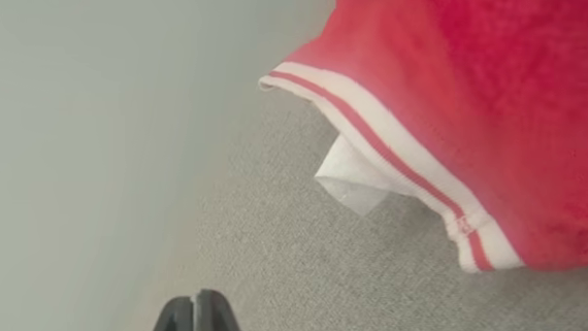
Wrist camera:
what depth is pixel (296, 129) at 30.8 centimeters
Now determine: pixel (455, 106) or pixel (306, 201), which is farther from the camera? pixel (306, 201)
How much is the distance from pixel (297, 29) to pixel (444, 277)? 23.8 centimeters
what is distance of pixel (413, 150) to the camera 16.6 centimeters
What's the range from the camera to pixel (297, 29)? 37.6 centimeters
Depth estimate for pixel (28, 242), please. 69.3 centimeters
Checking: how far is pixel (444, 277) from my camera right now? 18.7 centimeters
